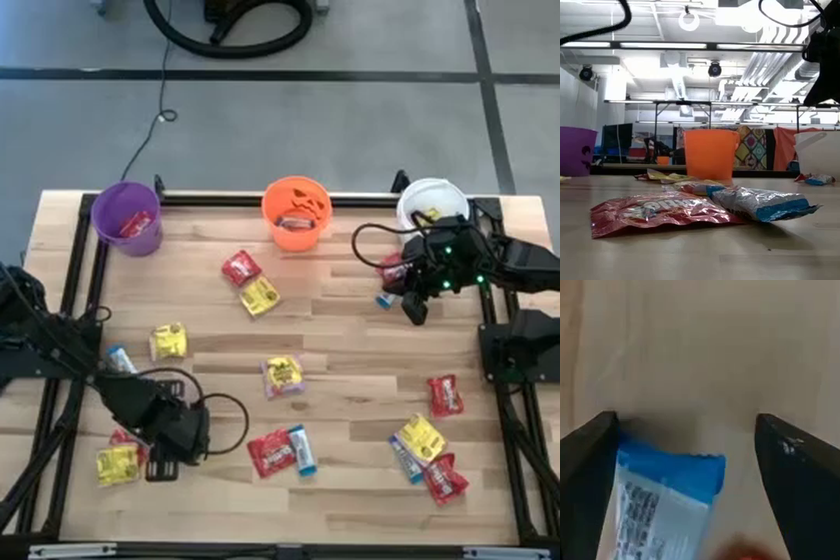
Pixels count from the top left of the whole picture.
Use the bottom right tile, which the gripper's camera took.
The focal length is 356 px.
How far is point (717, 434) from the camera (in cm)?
11.4
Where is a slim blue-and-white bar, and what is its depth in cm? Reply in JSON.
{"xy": [661, 504], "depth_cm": 9.9}
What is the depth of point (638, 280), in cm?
9.8
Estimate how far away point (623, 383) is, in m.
0.106
